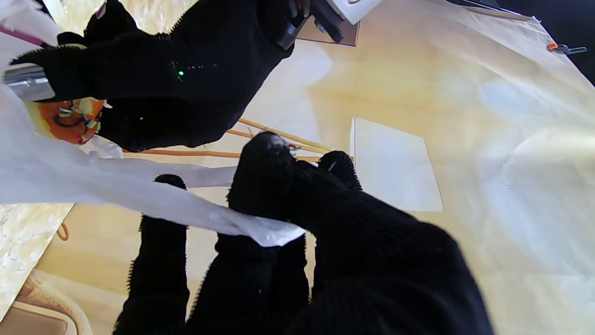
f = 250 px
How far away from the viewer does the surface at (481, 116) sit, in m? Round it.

0.58 meters.

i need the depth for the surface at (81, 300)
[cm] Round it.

33 centimeters.

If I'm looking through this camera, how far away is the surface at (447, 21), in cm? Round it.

74 centimeters.

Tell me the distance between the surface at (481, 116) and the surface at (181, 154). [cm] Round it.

66 centimeters.

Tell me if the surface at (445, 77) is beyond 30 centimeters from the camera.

Yes.

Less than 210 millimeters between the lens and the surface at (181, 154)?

No.

